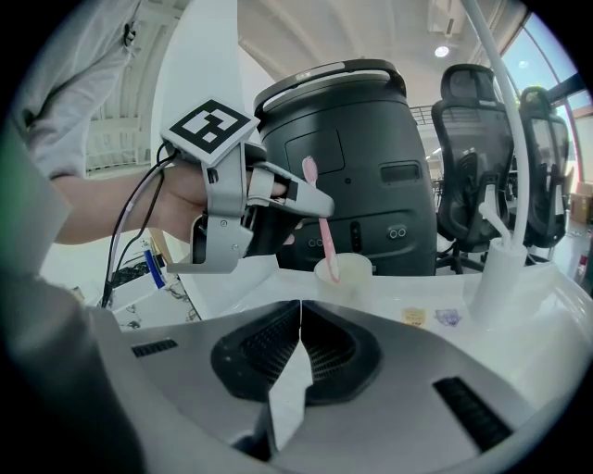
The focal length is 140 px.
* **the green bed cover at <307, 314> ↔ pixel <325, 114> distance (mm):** Not in view.
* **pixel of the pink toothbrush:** <323, 227>
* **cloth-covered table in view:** No.
